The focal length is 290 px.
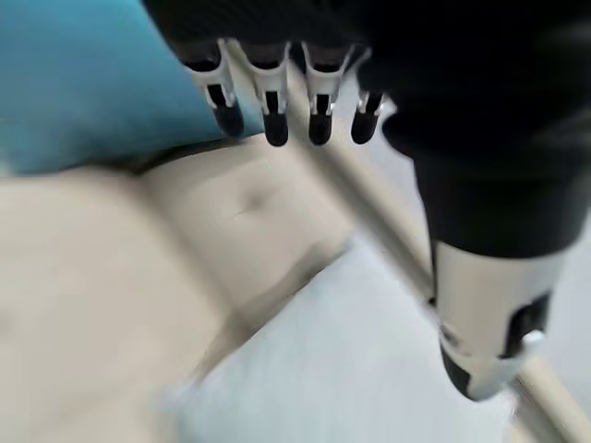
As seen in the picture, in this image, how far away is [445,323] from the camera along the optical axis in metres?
0.078

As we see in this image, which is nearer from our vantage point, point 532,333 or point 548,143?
point 548,143

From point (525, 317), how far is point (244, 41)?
87 millimetres

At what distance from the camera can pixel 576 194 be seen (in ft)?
0.159

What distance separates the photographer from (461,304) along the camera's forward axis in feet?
0.229

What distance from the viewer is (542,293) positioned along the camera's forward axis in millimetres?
61

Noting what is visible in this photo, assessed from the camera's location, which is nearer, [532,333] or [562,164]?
[562,164]

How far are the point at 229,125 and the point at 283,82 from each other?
0.037 m

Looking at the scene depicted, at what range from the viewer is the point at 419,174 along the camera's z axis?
0.193ft

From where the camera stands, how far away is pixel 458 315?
0.072 meters

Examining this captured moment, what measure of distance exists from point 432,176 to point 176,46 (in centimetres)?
6.9

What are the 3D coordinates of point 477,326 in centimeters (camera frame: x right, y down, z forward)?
(4.3, 2.2, 7.1)

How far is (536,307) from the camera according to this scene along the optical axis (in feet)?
0.206

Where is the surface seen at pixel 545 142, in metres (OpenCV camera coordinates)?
(0.037, -0.015, 0.044)

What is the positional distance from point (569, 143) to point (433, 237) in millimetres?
28

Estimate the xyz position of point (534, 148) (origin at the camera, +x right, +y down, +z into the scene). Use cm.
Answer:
(3.6, -1.4, 4.5)

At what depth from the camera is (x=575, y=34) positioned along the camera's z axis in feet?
0.119

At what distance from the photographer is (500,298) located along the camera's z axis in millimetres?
63
